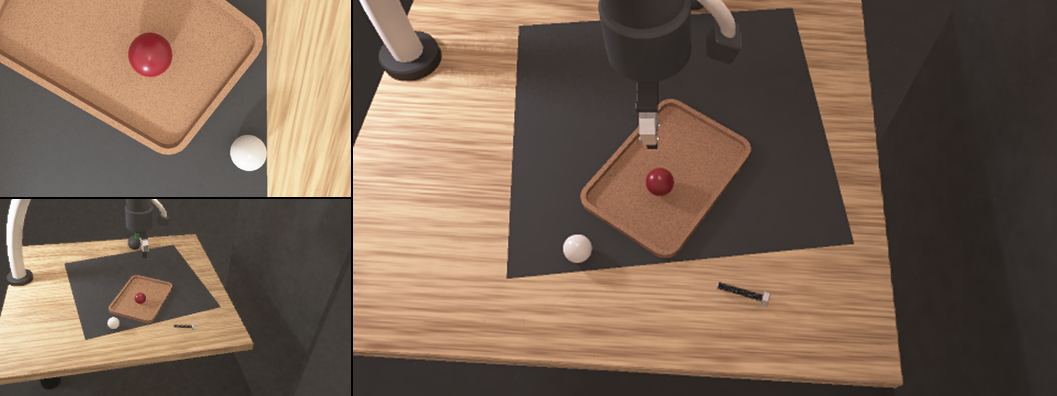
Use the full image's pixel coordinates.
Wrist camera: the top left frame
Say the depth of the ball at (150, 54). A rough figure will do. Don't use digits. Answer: two hundred sixty-four millimetres
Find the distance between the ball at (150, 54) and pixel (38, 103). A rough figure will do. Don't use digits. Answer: one hundred thirty-nine millimetres
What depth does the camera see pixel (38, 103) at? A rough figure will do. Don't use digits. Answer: three hundred twenty-three millimetres
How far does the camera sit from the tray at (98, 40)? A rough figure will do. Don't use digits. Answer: two hundred ninety-eight millimetres
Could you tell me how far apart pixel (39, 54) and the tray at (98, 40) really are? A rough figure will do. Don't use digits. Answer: fifty-eight millimetres
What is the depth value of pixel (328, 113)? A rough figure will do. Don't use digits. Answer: three hundred thirty-six millimetres
